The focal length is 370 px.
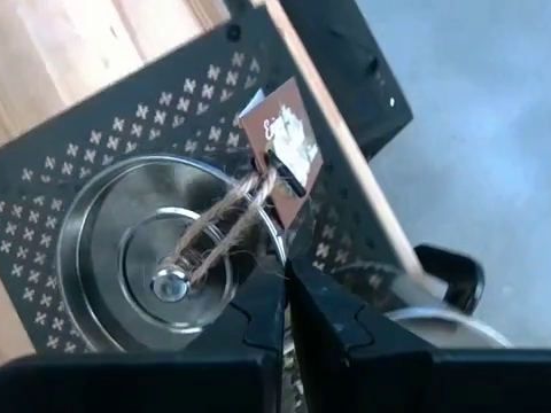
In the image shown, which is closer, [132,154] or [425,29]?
[132,154]

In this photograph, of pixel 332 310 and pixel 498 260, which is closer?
pixel 332 310

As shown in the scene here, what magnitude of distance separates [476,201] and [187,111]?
1012 millimetres

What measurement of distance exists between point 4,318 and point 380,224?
372mm

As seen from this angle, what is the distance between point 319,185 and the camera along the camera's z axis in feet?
0.70

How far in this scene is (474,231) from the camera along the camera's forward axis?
103.0cm

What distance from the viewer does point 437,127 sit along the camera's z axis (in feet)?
3.39

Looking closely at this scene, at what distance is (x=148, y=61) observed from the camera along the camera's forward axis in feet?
1.16

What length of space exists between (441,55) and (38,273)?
1.12 meters

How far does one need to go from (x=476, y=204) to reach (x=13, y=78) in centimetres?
106.0

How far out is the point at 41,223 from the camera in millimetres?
215

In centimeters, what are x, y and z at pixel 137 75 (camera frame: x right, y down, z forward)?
(-8.3, -7.8, 21.7)

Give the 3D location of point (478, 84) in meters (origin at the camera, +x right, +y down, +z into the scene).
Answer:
(0.553, -0.335, 1.045)

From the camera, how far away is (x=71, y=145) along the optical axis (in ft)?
0.71

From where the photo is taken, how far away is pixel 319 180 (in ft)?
0.70

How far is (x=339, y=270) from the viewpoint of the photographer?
21.0 centimetres

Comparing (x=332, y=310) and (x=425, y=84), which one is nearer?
(x=332, y=310)
